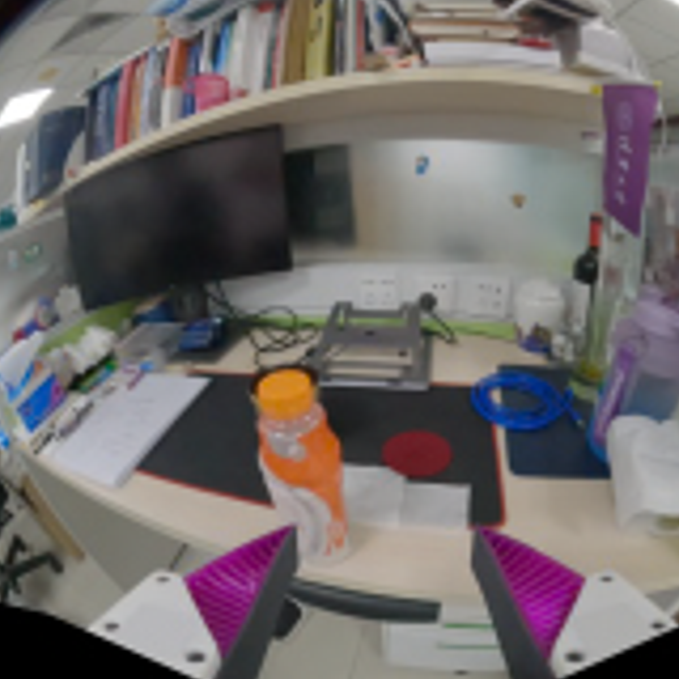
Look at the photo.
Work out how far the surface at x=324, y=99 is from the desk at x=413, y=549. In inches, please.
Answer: 24.0 inches
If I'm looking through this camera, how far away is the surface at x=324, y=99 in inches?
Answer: 18.8 inches
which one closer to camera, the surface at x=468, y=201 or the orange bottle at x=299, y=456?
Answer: the orange bottle at x=299, y=456
